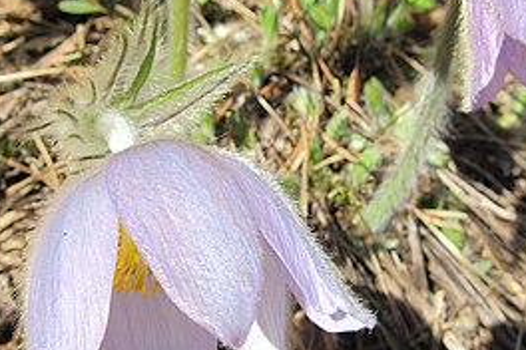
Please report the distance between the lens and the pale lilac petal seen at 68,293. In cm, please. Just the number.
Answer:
14.7
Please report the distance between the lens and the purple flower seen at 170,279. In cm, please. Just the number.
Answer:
14.4
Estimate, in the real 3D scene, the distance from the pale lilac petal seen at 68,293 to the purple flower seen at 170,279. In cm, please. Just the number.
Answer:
1.3
